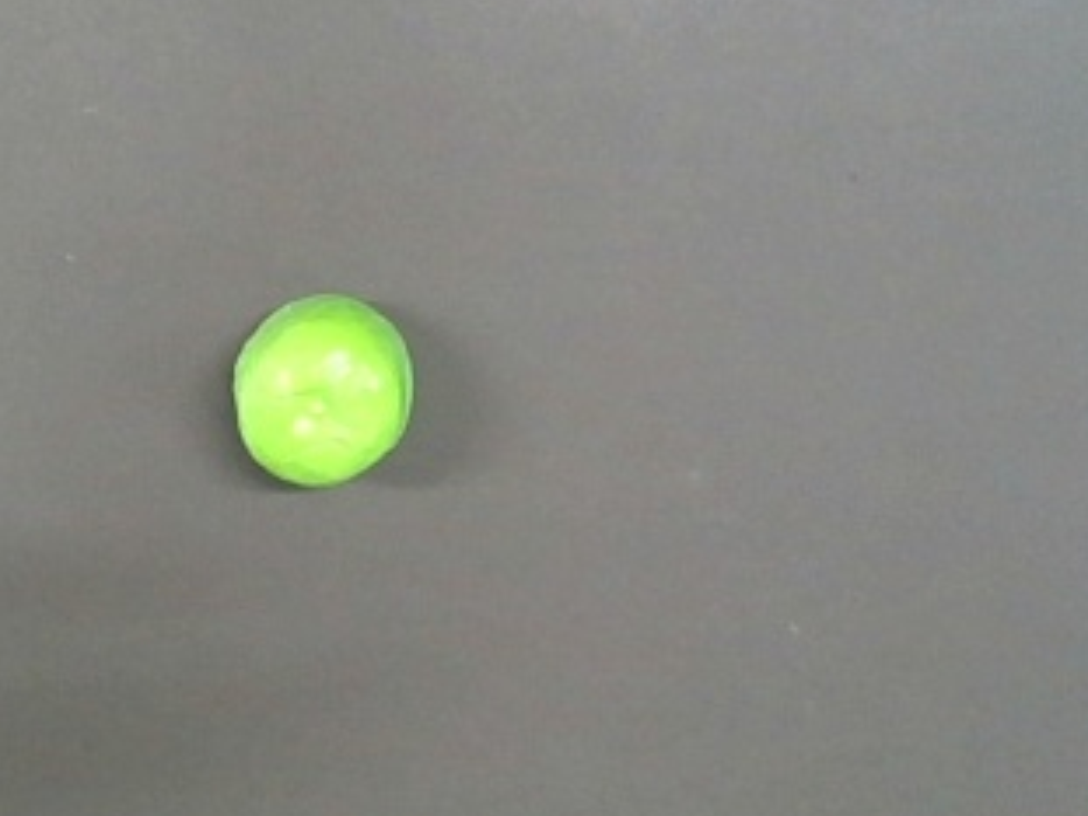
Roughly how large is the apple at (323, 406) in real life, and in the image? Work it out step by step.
Real size ≈ 7.8 cm
Edge pixels: (323, 295), (323, 488)
Size in the image = 488 − 295 = 193 px
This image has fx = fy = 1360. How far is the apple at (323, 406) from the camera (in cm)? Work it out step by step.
Distance = focal length × real size / size in the image = 1360 × 7.8 / 193 = 55.0 cm
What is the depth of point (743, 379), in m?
0.600
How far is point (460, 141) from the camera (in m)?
0.579
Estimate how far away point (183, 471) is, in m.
0.609
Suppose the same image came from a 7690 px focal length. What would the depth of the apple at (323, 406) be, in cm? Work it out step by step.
Distance = focal length × real size / size in the image = 7690 × 7.8 / 193 = 310.8 cm
